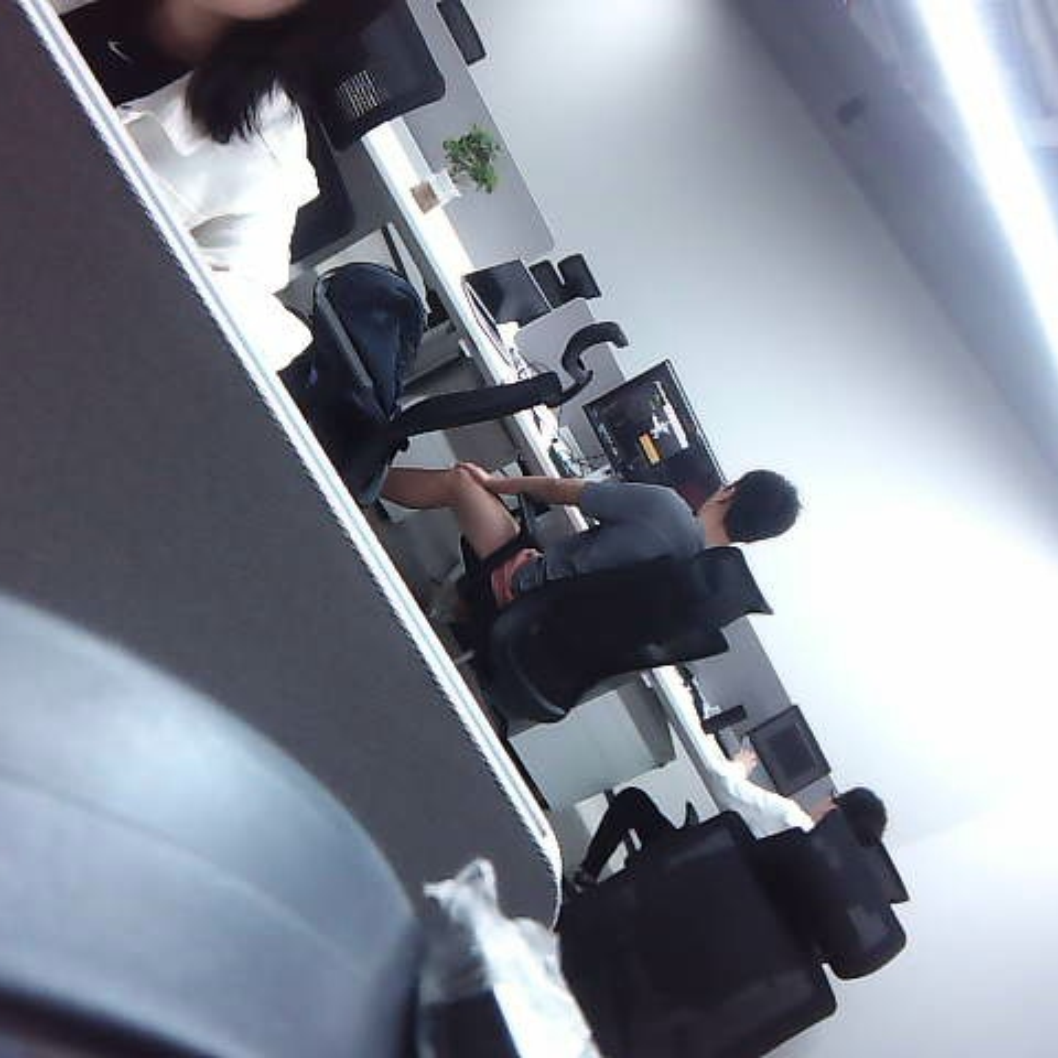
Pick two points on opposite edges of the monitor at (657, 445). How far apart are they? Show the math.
Physical size ≈ 34.0 cm
Edges: (612, 468), (699, 425)
Apparent size = √((699 − 612)² + (468 − 425)²) = 97 px
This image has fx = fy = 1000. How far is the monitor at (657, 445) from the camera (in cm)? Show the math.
Depth = focal length × physical size ÷ apparent size = 1000 × 34.0 ÷ 97 = 350.5 cm
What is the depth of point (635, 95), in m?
4.63
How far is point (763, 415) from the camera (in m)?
4.43
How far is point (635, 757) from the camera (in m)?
3.76
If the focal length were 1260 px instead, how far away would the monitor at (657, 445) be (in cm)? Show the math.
Depth = focal length × physical size ÷ apparent size = 1260 × 34.0 ÷ 97 = 441.6 cm
